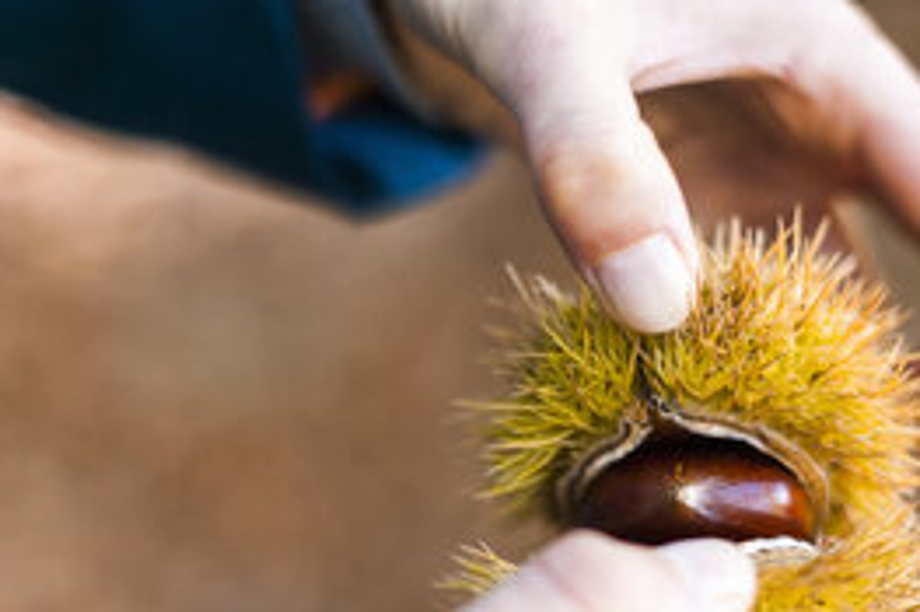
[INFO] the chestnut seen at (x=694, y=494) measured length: 31 millimeters.
